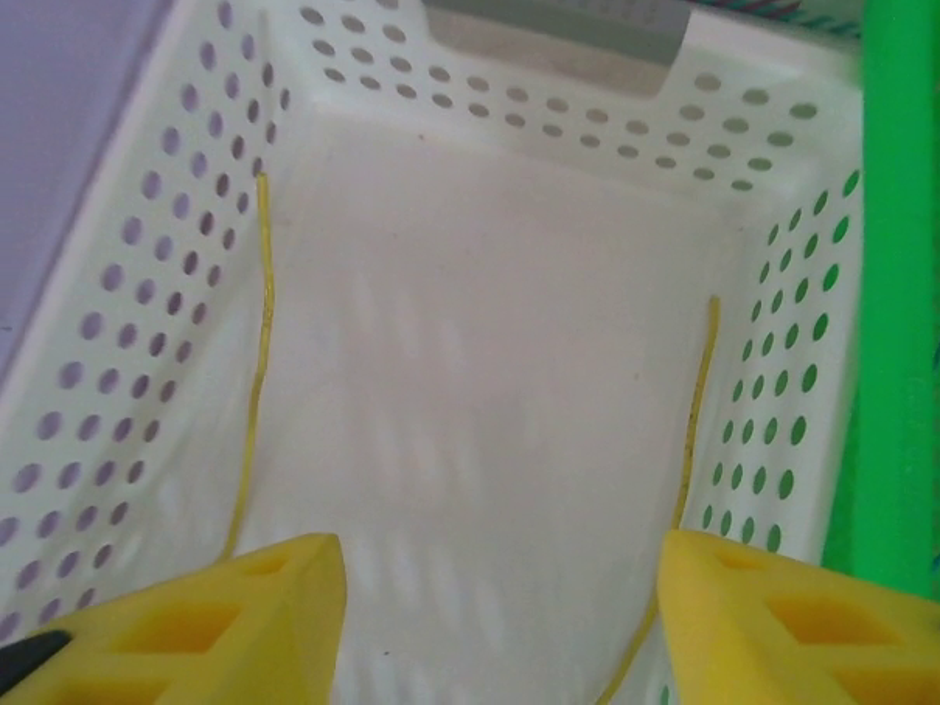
Prompt: Going by the picture, should the green basket at (917, 480) be shifted left or right to make it less off-centre?
Response: left

Prompt: For a person standing where the camera is and facing the same way, which hand, right or left, is nearer to the green basket at (917, 480)?
Response: right

